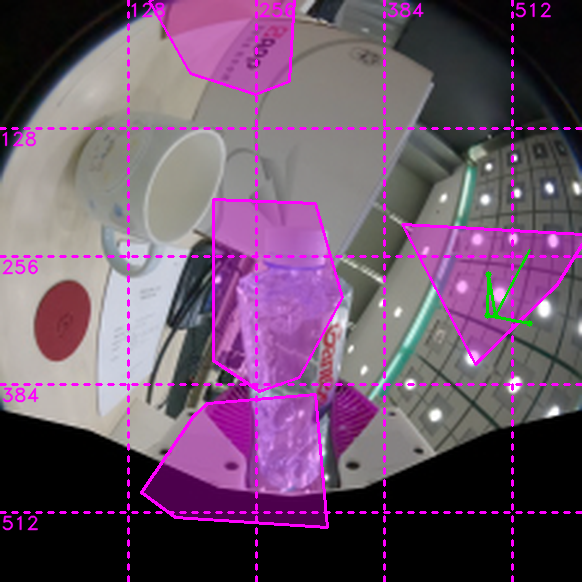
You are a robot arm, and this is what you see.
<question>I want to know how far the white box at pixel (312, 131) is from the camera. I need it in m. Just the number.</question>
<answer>0.173</answer>
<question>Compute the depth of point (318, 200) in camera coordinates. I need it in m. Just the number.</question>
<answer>0.209</answer>
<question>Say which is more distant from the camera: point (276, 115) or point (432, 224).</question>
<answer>point (432, 224)</answer>
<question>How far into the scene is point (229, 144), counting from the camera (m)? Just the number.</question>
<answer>0.194</answer>
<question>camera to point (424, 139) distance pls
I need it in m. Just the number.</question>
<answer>2.914</answer>
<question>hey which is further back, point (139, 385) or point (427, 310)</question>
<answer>point (427, 310)</answer>
